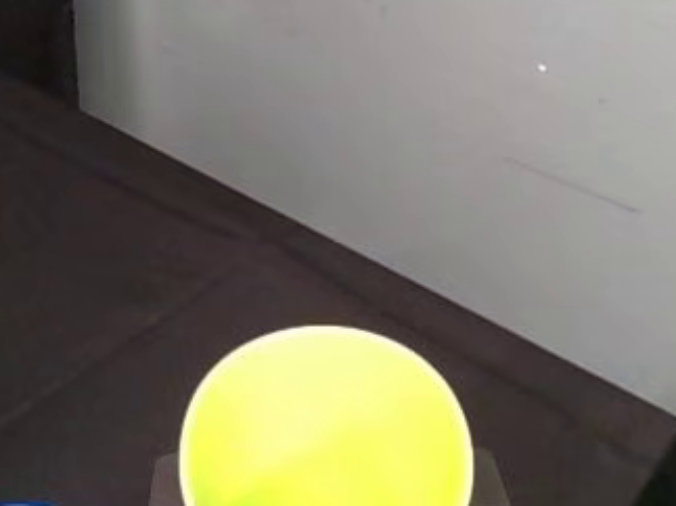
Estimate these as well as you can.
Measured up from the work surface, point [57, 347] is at 0.00m.
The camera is 0.30m above the work surface.
